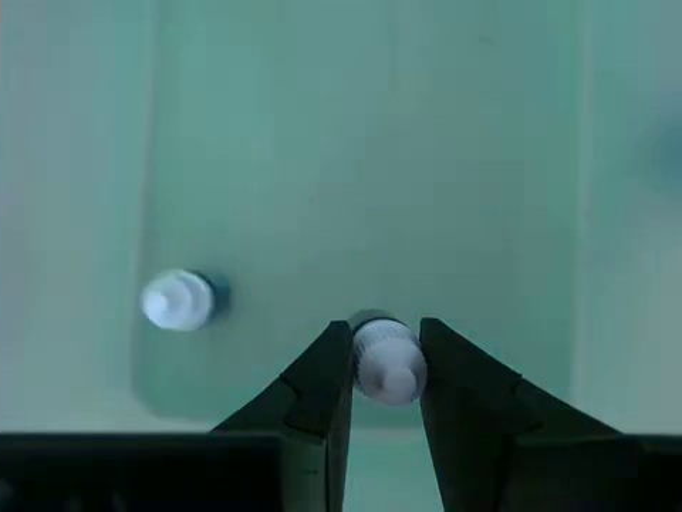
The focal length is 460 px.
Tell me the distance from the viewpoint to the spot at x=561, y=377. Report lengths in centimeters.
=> 17 cm
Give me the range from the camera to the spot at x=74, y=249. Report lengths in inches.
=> 7 in
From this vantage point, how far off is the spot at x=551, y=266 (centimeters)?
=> 17 cm
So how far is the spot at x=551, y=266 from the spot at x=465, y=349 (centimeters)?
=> 11 cm
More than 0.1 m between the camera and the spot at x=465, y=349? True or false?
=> False
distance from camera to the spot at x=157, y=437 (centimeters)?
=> 3 cm
